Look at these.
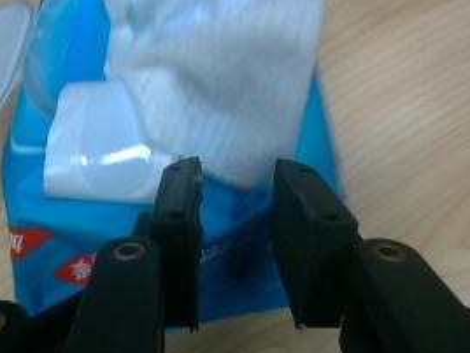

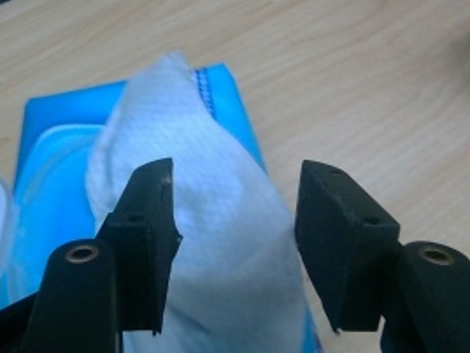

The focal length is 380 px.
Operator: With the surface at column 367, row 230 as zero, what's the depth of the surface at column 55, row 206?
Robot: Approximately 3in.
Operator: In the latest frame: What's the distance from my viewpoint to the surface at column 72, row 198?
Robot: Looks like 6in.
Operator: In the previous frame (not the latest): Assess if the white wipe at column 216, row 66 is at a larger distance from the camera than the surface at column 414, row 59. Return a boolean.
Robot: false
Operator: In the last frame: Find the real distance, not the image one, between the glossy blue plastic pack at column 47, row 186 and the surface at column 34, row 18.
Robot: Around 11in, point to point.
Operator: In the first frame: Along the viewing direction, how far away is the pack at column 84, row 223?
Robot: I'd say 5in.
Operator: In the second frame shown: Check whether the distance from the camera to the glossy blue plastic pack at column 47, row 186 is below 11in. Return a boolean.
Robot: true
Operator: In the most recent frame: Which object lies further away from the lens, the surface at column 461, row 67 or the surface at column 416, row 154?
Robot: That would be the surface at column 461, row 67.
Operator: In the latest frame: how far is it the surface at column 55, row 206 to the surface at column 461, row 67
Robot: It's about 11in.
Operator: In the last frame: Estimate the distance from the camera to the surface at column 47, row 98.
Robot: About 8in from the camera.
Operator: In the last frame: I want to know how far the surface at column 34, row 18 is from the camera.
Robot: Around 14in.
